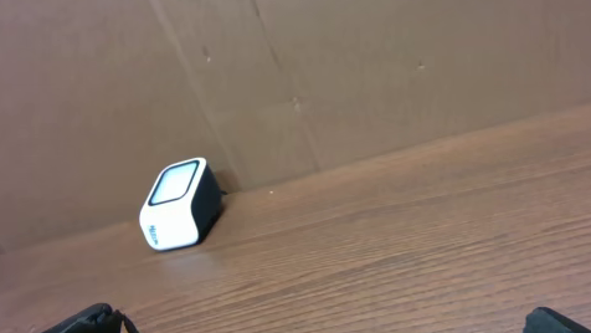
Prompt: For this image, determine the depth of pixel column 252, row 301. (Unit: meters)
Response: 0.421 m

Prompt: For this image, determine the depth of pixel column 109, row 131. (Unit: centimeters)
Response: 72.4 cm

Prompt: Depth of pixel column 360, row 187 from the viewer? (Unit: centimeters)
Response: 56.1 cm

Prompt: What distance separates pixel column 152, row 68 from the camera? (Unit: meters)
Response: 0.653 m

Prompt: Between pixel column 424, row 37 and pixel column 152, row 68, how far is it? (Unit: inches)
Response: 16.3 in

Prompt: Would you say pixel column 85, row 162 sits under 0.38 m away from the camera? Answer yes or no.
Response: no

